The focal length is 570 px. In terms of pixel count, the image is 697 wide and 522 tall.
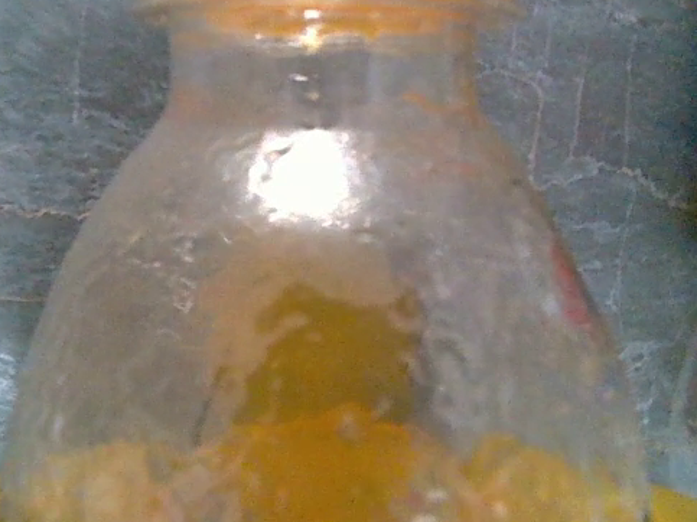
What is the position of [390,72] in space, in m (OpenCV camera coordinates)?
(0.005, -0.023, 0.068)

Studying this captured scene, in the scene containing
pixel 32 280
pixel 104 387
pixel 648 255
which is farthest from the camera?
pixel 648 255

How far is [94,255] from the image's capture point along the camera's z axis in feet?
0.22

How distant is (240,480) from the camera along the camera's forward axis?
0.176 feet

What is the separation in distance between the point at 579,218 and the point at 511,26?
0.116 ft

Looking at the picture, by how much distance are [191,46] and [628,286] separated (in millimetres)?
88

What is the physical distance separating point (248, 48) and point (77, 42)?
0.085 ft

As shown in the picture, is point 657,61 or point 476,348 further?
point 657,61

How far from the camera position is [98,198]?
3.11 inches

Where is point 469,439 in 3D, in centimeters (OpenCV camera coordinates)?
(1.2, 1.8, 5.9)

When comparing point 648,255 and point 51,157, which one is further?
point 648,255

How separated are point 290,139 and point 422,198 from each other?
1.7 cm

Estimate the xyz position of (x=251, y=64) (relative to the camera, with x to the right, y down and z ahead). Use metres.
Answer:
(-0.011, -0.023, 0.066)

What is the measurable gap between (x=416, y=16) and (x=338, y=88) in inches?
0.49

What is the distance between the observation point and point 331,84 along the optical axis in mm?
66

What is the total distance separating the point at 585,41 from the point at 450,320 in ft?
0.19

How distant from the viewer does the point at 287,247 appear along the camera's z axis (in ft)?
0.20

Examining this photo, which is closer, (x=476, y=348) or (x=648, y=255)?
(x=476, y=348)

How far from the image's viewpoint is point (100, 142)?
77mm

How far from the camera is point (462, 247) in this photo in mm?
66

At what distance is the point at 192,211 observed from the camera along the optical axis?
2.53 inches

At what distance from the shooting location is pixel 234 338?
0.189ft

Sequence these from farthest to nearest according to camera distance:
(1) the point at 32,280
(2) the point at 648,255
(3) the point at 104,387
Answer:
1. (2) the point at 648,255
2. (1) the point at 32,280
3. (3) the point at 104,387
